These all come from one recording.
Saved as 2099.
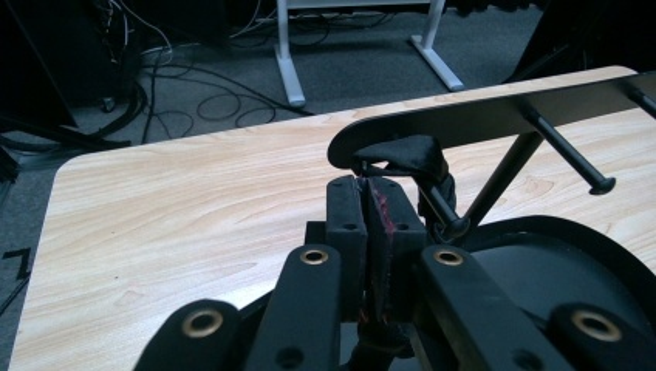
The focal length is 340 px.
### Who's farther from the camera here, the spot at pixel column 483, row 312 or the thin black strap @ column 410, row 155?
thin black strap @ column 410, row 155

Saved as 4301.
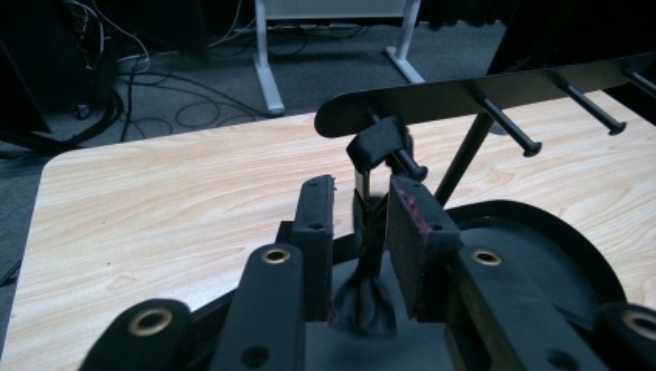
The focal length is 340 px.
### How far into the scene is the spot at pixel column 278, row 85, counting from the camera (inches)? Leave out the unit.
61.4

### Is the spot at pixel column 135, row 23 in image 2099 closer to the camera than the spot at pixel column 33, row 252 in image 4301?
No

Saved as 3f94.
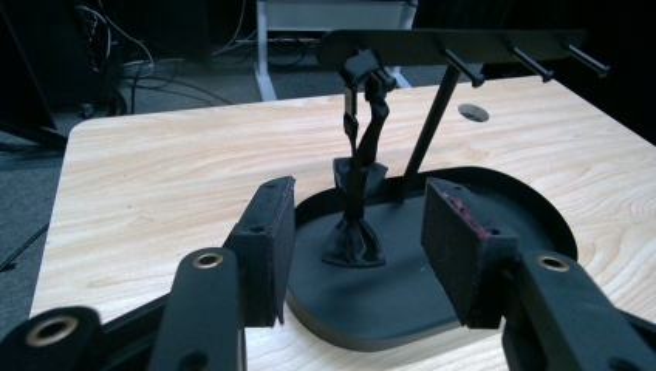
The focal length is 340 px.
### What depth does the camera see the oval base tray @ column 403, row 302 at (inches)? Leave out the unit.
11.6

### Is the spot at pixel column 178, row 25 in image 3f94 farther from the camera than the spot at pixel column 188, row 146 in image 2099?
Yes

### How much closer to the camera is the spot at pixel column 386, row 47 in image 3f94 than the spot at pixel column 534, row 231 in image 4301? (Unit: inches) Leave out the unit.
5.5

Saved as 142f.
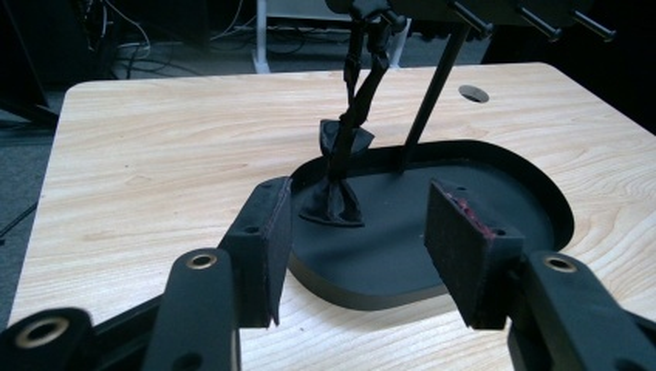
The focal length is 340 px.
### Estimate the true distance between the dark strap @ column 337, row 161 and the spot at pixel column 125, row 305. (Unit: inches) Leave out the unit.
7.3

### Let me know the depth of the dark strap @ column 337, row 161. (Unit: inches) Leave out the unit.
10.2

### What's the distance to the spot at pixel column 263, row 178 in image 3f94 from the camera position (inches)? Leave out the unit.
14.9

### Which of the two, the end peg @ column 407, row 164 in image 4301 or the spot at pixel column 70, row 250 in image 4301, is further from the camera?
spot at pixel column 70, row 250 in image 4301

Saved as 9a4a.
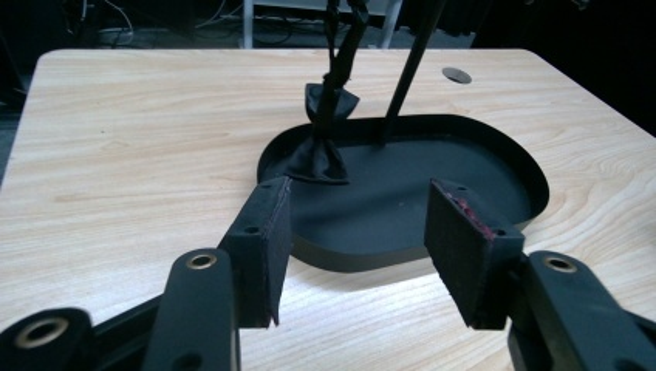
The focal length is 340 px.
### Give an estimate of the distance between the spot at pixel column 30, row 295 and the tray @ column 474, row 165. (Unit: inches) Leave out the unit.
16.0

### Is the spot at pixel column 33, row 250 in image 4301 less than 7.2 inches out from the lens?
No

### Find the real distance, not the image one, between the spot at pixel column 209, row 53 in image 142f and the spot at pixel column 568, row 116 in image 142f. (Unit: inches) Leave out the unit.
63.9

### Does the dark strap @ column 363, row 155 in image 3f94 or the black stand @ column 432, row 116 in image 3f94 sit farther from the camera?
black stand

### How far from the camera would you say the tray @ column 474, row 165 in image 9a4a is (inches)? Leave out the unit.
15.1

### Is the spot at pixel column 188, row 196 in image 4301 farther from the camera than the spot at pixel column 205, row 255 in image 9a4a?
Yes

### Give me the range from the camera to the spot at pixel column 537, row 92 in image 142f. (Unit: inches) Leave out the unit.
22.2

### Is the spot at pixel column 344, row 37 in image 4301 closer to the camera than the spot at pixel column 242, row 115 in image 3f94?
No

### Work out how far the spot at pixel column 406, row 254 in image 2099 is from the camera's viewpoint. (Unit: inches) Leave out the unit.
3.1

